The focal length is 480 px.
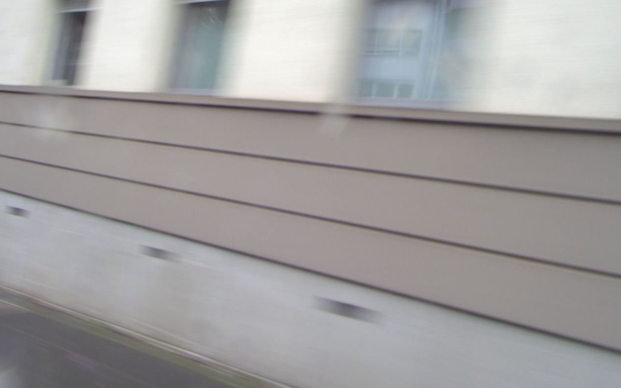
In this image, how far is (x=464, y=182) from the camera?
3488 mm

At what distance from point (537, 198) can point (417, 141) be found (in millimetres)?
901

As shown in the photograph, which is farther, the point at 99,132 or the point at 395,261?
the point at 99,132

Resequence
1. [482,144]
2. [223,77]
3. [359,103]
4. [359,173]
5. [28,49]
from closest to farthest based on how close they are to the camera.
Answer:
[482,144], [359,173], [359,103], [223,77], [28,49]

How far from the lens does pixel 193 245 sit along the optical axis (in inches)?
179

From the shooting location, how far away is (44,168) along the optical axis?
5.72 metres

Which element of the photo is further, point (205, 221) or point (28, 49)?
point (28, 49)

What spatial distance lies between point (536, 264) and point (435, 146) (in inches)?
40.6

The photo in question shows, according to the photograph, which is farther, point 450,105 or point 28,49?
point 28,49

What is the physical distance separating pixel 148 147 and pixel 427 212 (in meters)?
2.93

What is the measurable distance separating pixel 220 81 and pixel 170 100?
622 millimetres

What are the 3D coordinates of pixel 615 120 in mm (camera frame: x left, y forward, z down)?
(-1887, 3148, -435)

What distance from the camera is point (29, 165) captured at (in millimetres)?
5874

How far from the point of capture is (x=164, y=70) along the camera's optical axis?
535cm

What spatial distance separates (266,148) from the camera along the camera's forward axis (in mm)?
4284

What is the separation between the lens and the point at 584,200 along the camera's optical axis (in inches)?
125

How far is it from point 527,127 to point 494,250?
82cm

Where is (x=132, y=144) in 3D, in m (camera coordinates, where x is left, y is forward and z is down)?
(1.89, 5.05, -0.50)

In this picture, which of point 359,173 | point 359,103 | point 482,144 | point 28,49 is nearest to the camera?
point 482,144

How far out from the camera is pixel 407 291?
11.6ft

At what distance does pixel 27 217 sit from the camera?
5.84m

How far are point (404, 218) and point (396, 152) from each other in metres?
0.48

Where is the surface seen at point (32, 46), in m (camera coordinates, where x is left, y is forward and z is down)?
(3.63, 6.20, -1.85)
